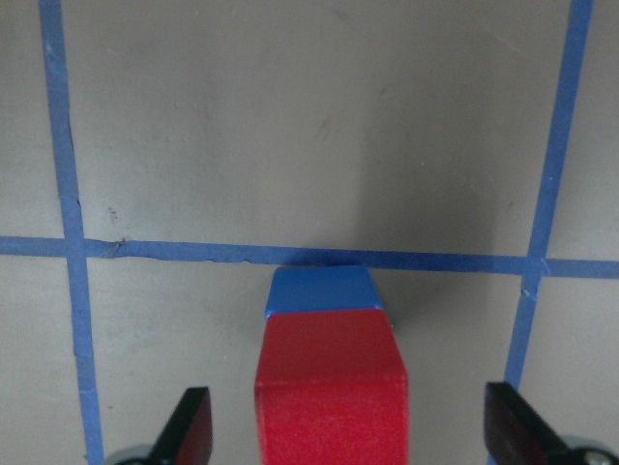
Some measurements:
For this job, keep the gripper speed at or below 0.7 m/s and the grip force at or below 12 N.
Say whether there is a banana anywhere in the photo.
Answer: No, there is no banana in the photo.
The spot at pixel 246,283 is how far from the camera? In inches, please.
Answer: 9.3 inches.
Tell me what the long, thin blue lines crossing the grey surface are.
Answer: They look like strips of blue tape.
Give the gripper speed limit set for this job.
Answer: The gripper speed limit is 0.7 m/s.
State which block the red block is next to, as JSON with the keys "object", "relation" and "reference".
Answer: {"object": "red block", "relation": "next to", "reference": "blue block"}
